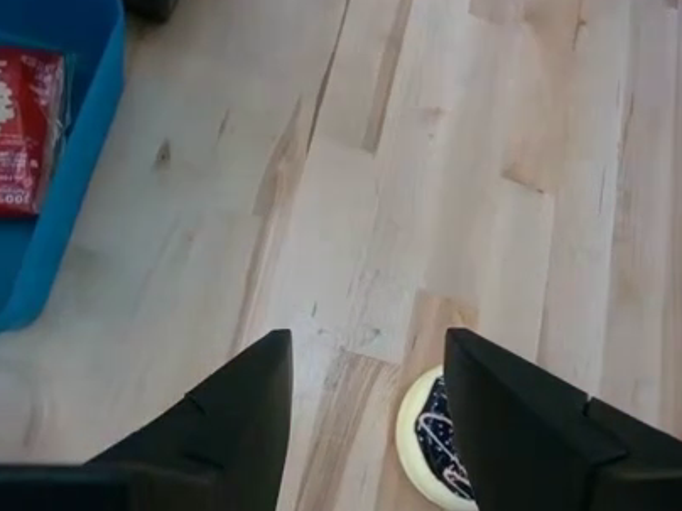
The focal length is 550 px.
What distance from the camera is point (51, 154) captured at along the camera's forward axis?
0.960 feet

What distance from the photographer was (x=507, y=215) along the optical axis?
0.37m

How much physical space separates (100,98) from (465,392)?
10.03 inches

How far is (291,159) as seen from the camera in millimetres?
346

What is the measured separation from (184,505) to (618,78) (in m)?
0.47

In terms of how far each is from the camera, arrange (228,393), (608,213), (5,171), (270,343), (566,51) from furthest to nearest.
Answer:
(566,51), (608,213), (5,171), (270,343), (228,393)

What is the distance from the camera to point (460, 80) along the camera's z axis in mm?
390

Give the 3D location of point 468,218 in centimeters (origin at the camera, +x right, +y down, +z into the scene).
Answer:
(8.4, -2.5, 36.4)

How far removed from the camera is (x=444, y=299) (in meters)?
0.35

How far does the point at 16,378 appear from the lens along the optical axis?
0.28 m

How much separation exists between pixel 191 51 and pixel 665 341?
37.0 centimetres

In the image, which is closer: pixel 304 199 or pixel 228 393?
pixel 228 393

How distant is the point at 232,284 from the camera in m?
0.32

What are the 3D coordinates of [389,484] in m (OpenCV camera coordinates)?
(0.027, 0.130, 0.311)

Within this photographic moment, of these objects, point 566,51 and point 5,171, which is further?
point 566,51

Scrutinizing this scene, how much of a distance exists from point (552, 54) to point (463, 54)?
7.4cm

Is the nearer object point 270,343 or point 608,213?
point 270,343

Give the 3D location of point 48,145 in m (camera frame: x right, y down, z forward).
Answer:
(-0.160, -0.060, 0.291)

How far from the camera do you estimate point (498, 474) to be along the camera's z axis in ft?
0.27

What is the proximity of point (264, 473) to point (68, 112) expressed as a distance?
0.30 meters

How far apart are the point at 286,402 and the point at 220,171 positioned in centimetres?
26.3

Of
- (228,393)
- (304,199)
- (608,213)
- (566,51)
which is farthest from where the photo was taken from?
(566,51)

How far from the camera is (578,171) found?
394mm
